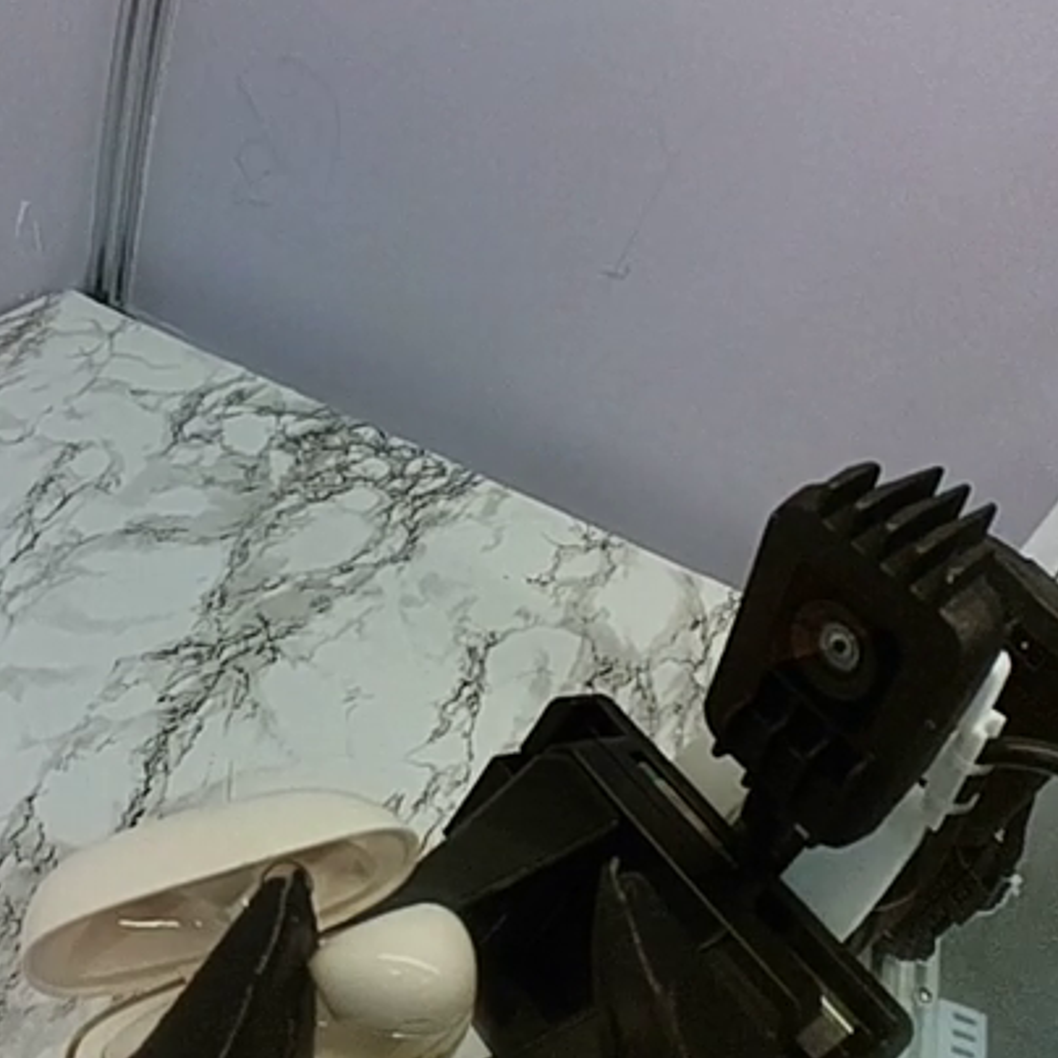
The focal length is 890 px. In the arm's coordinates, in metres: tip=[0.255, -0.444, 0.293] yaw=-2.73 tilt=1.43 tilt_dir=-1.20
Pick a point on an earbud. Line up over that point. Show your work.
Earbud: pixel (394, 970)
Where the gripper would land: (436, 944)
Gap right in the picture: about -0.005 m
Gap up in the picture: about -0.004 m
Picture right, in the arm's axes = (cos(yaw), sin(yaw)) = (cos(-2.73), sin(-2.73)) = (-0.916, -0.400)
Picture up, in the arm's axes = (-sin(yaw), cos(yaw)) = (0.400, -0.916)
Move = gap right * picture right + gap up * picture up = -0.005 * (-0.916, -0.400) + (-0.004) * (0.400, -0.916) = (0.003, 0.006) m
New position = tip + move = (0.255, -0.444) + (0.003, 0.006) = (0.258, -0.438) m
Length of the move = sqrt(0.003^2 + 0.006^2) = 0.007 m
Lined up already (within 0.02 m)? 0.007 < 0.02, so yes
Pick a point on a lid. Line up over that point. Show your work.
Lid: pixel (200, 873)
Where the gripper would land: (436, 944)
Gap right in the picture: about -0.029 m
Gap up in the picture: about 0.001 m
Picture right, in the arm's axes = (cos(yaw), sin(yaw)) = (cos(-2.73), sin(-2.73)) = (-0.916, -0.400)
Picture up, in the arm's axes = (-sin(yaw), cos(yaw)) = (0.400, -0.916)
Move = gap right * picture right + gap up * picture up = -0.029 * (-0.916, -0.400) + 0.001 * (0.400, -0.916) = (0.027, 0.011) m
New position = tip + move = (0.255, -0.444) + (0.027, 0.011) = (0.282, -0.433) m
Length of the move = sqrt(0.027^2 + 0.011^2) = 0.029 m
Lined up already (within 0.02 m)? 0.029 >= 0.02, so no
